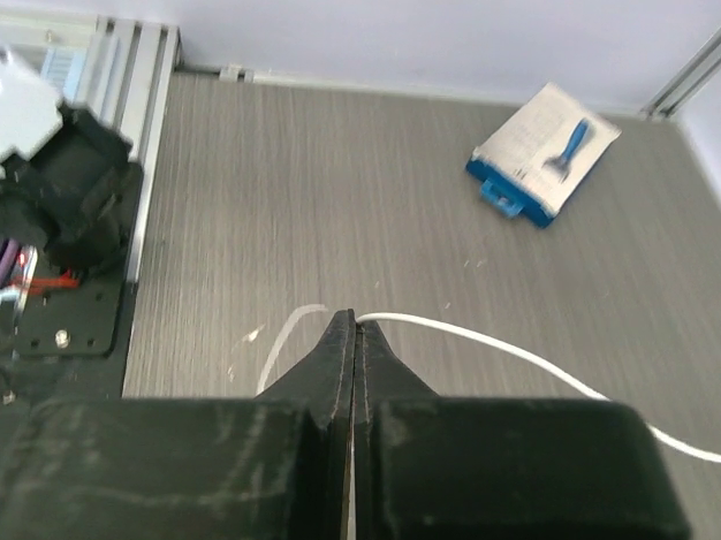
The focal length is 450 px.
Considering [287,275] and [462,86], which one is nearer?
[287,275]

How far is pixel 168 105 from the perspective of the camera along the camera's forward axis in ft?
1.630

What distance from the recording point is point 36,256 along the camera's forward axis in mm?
382

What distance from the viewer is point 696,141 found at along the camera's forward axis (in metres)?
0.662

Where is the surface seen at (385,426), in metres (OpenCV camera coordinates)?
(0.002, 0.013, 0.038)

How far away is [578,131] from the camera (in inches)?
21.75

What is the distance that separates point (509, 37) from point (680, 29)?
0.231 m

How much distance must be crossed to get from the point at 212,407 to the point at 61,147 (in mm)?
314

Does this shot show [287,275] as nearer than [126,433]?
No

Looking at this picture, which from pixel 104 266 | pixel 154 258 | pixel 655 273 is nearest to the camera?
pixel 104 266

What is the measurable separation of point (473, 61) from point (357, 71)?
0.528 ft

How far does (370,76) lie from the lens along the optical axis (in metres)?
0.627

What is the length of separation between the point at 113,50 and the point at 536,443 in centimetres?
62.4

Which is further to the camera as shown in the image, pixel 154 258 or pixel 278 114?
pixel 278 114

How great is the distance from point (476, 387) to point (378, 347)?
32.7 centimetres

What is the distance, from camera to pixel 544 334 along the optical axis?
1.472ft

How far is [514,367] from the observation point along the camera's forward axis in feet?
1.398

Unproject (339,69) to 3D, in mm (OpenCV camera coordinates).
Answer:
(-29, -273, 612)

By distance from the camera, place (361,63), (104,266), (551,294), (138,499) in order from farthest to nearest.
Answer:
1. (361,63)
2. (551,294)
3. (104,266)
4. (138,499)

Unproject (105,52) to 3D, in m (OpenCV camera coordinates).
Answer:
(-0.290, -0.248, 0.510)

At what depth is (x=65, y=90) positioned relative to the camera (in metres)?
0.477

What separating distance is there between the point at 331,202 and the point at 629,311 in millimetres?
342

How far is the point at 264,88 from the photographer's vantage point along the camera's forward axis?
535 mm
